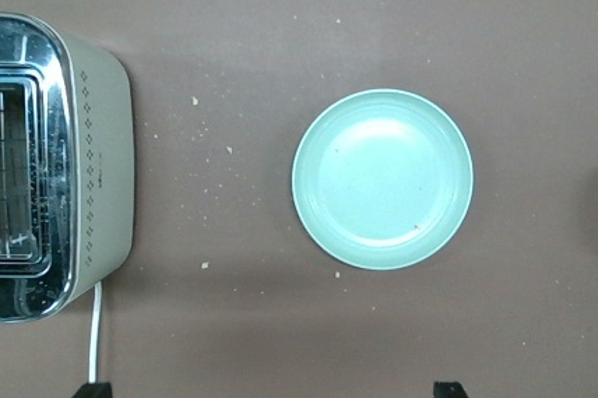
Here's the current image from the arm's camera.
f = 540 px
### Is the toaster closer to the image's right edge than to its left edge?
no

### Dragging the toaster to the left in the image: away from the centre or toward the centre?
away from the centre

